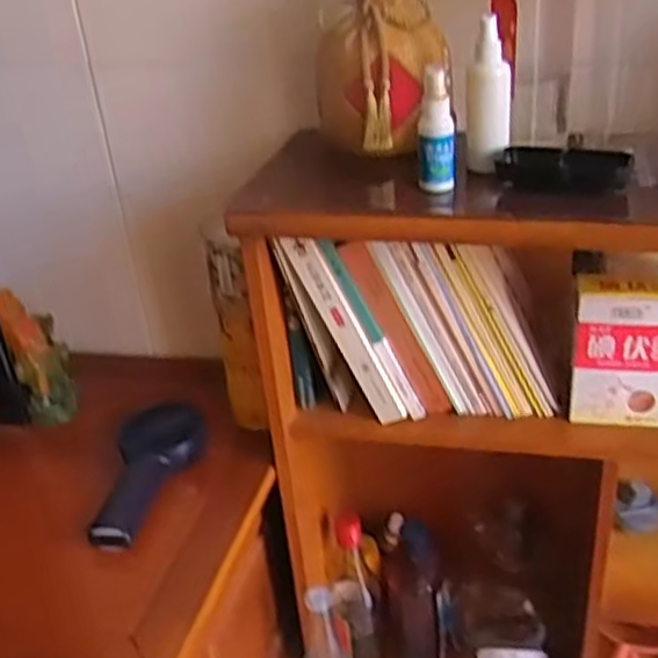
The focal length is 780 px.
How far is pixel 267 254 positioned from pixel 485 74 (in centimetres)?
25.1

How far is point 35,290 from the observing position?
3.470ft

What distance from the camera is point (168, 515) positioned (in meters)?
0.793

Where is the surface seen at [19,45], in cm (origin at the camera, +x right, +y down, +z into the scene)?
(-34.0, -31.3, 90.1)

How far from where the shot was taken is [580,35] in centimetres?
69.2

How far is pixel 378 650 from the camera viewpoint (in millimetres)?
1029

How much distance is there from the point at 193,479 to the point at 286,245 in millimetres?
281

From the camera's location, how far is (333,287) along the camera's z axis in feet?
2.426

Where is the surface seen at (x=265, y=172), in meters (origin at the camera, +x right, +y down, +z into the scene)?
(-0.061, -0.153, 0.774)

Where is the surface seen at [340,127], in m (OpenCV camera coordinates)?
(0.012, -0.195, 0.759)

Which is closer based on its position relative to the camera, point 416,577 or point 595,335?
point 595,335

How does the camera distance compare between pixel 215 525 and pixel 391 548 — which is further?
pixel 391 548

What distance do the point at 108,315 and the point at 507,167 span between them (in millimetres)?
589

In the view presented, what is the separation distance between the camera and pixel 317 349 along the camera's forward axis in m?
0.783

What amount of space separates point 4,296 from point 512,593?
72.0 centimetres

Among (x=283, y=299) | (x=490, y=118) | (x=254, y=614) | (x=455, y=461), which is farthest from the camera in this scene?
(x=455, y=461)

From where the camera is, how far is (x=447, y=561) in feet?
3.332

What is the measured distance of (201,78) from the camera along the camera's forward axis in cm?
89.1

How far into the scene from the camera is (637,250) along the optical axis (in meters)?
0.701

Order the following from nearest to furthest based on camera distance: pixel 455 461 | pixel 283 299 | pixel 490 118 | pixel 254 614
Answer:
pixel 490 118
pixel 283 299
pixel 254 614
pixel 455 461

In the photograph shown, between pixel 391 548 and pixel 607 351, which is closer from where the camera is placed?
pixel 607 351

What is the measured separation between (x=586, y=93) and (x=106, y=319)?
0.668m

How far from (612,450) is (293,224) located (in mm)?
370
